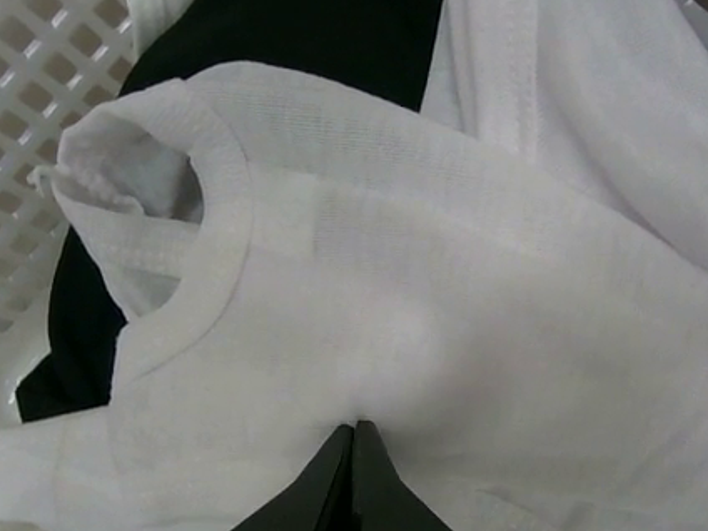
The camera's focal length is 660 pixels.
- Going by the picture, should the white garment at (508, 333) be shifted right or left to make it more off-centre?
[A] right [B] left
- A
- To get the white garment at (508, 333) out of the picture by the longest sideways route, do I slide it right or left?
[A] right [B] left
- B
